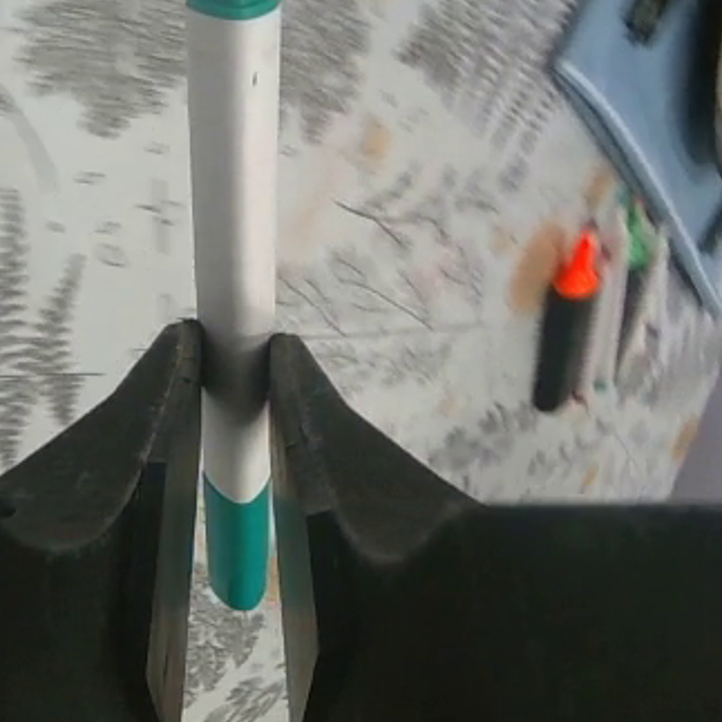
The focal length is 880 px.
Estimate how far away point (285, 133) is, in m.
0.260
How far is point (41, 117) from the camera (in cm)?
20.3
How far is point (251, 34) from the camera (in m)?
0.113
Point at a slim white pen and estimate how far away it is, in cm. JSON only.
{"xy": [231, 21], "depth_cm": 11.2}
